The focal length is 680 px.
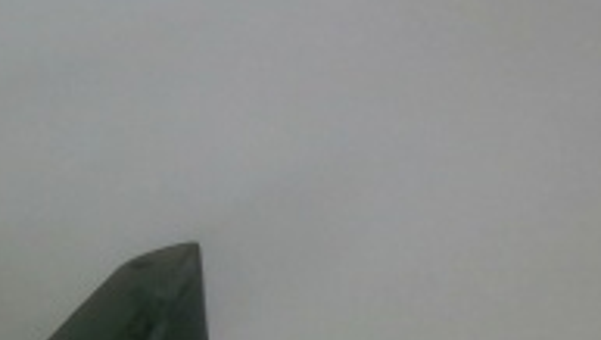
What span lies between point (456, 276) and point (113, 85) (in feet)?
0.476

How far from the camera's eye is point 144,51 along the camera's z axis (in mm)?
273

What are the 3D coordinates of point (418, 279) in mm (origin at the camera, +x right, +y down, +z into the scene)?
(44, 40, 243)

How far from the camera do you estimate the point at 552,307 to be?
0.819 feet

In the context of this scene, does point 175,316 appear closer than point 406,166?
Yes

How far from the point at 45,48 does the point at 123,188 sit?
65 millimetres

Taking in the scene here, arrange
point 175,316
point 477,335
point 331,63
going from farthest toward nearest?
point 331,63 > point 477,335 > point 175,316

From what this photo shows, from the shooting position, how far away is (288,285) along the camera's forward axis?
0.751 feet

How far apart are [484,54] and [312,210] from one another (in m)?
0.132

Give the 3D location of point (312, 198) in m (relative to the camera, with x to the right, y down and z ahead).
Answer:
(0.005, 0.011, 0.253)

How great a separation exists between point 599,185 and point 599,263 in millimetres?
42

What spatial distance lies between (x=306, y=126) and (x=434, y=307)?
0.087 metres

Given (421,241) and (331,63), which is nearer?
(421,241)

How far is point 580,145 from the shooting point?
307mm

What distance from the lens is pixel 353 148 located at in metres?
0.271

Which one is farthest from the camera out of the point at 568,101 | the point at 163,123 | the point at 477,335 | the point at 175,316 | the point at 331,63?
the point at 568,101

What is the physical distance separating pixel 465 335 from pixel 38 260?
0.144 m

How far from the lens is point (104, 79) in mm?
261

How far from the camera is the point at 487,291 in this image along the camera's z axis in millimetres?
247

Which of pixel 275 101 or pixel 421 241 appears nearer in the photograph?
pixel 421 241

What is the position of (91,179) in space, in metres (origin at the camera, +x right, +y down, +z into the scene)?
(-0.069, 0.004, 0.236)

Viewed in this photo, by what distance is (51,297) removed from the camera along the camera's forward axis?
20.9 cm

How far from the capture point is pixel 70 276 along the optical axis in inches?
8.42
